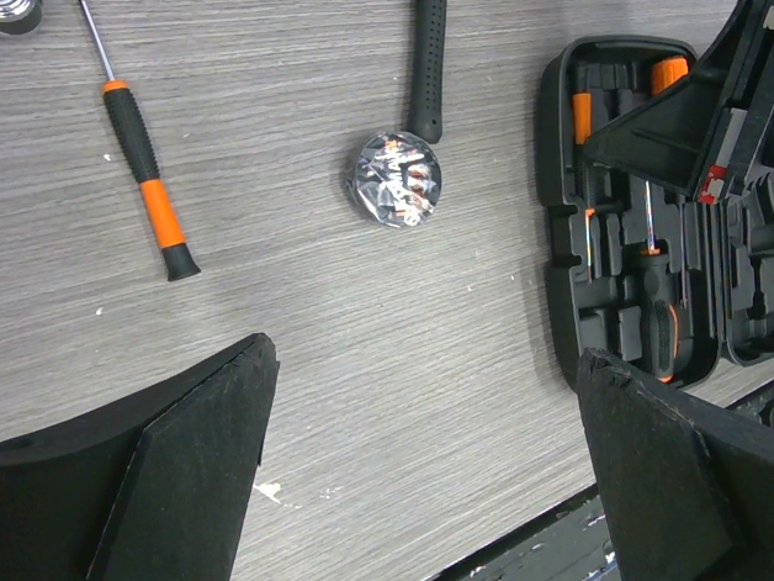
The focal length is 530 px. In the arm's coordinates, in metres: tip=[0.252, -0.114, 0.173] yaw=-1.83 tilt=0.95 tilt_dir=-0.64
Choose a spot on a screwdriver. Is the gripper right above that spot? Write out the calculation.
Screwdriver: pixel (126, 117)
Where the gripper would land: (294, 314)
Gap right in the picture ≈ -0.080 m
Gap up in the picture ≈ 0.094 m
Picture right, in the arm's axes = (cos(yaw), sin(yaw)) = (cos(-1.83), sin(-1.83)) = (-0.256, -0.967)
Picture up, in the arm's axes = (-sin(yaw), cos(yaw)) = (0.967, -0.256)
Move = gap right * picture right + gap up * picture up = -0.080 * (-0.256, -0.967) + 0.094 * (0.967, -0.256) = (0.111, 0.053) m
Goal = tip + move = (0.252, -0.114) + (0.111, 0.053) = (0.363, -0.061) m
Distance to move = sqrt(0.111^2 + 0.053^2) = 0.123 m
Lined up (within 0.02 m)? 0.123 >= 0.02, so no
